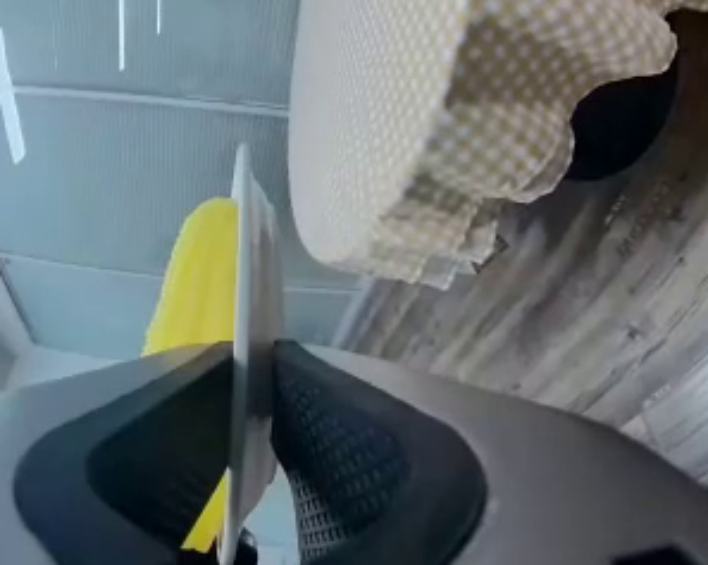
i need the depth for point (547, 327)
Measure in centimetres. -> 113.6
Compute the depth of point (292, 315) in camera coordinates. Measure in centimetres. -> 231.9
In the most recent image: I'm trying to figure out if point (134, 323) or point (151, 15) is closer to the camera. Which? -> point (151, 15)
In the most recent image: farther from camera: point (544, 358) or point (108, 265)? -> point (108, 265)
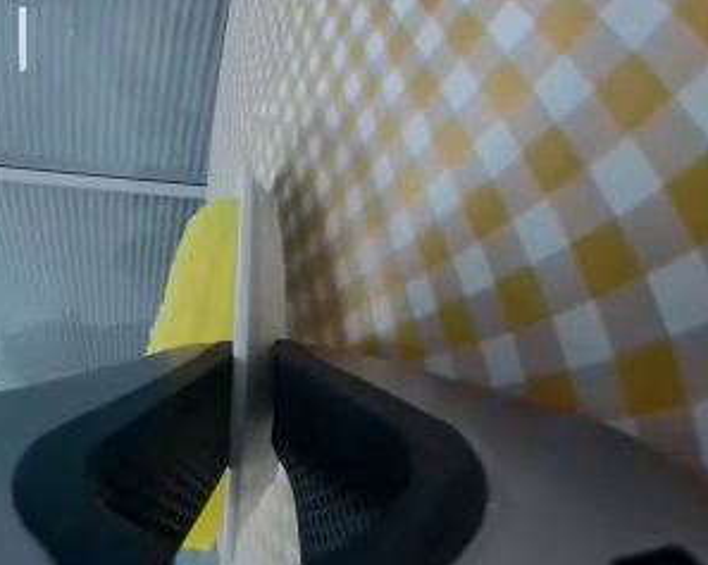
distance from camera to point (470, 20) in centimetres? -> 7.8
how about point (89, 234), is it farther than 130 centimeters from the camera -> Nope
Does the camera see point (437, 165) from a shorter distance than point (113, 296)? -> Yep
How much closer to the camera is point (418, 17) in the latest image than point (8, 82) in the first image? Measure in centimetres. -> 70.5
